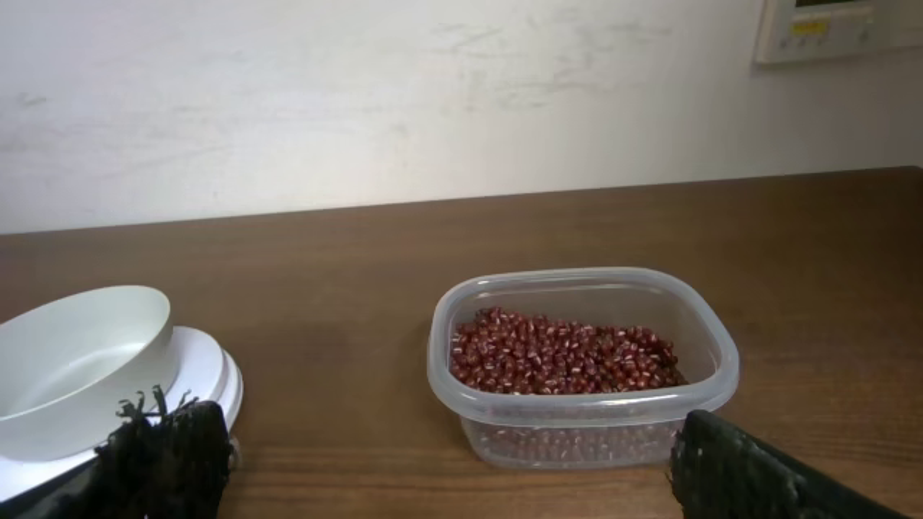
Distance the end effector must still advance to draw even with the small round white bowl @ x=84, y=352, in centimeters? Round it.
20
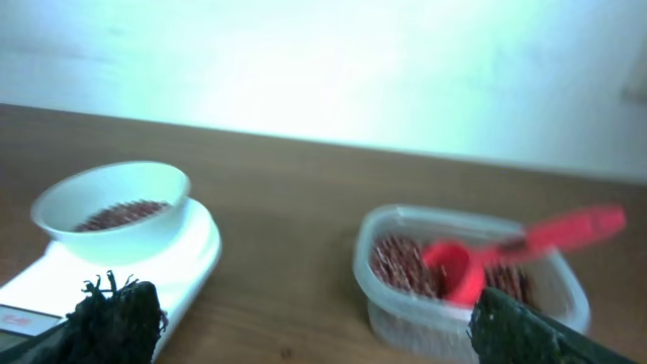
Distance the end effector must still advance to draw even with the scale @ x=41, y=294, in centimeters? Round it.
13
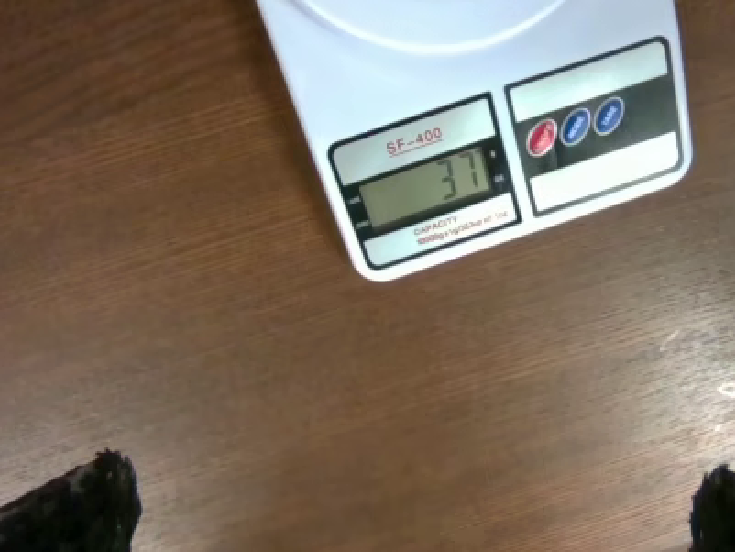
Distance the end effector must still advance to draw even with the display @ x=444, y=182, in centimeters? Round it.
17
